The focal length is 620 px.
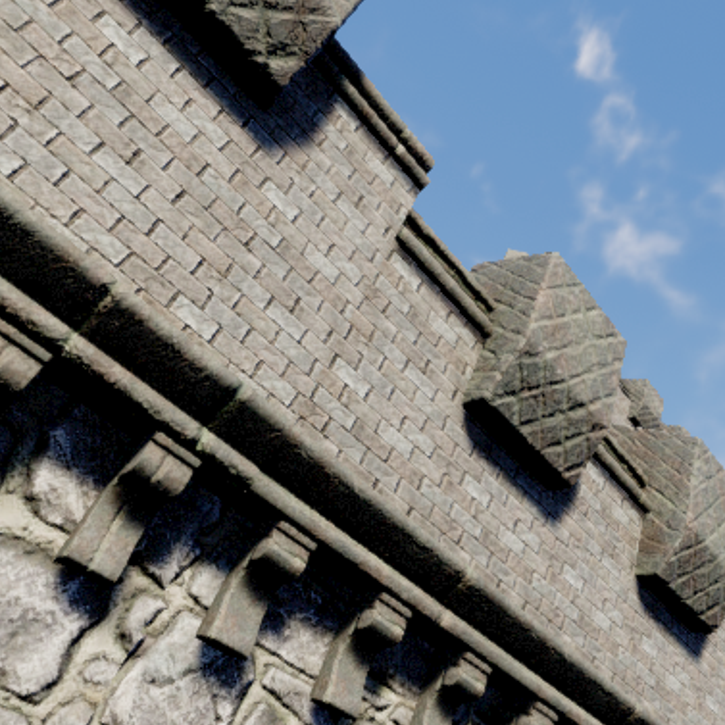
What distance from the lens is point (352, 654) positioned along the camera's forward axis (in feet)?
14.2

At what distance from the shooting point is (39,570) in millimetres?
3370

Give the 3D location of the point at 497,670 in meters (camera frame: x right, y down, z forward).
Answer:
(1.13, 2.58, 4.84)

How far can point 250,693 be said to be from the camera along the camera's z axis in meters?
3.91

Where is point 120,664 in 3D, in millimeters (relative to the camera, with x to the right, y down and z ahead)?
(-1415, 1777, 3465)

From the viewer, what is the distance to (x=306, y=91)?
16.6ft

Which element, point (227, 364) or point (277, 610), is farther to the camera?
point (277, 610)

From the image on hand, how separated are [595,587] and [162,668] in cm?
416

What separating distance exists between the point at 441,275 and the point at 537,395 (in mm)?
1326

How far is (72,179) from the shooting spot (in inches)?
143

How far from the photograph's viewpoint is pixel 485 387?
5.14m

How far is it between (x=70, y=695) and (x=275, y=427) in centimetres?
190

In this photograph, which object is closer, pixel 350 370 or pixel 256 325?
pixel 256 325

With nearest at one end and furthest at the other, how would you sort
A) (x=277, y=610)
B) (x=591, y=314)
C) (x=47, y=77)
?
(x=47, y=77), (x=277, y=610), (x=591, y=314)

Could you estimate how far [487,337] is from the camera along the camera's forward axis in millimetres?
5684

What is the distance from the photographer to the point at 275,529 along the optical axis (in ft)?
13.1

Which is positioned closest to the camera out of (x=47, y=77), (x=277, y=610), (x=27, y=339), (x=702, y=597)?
(x=27, y=339)

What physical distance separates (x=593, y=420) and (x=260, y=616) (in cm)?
346

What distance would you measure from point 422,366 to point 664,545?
3.54m

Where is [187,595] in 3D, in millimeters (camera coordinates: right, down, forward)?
(-1124, 1513, 3852)

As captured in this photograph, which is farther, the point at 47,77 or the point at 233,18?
the point at 233,18

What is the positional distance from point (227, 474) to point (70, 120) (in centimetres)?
222

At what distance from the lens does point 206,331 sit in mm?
3891
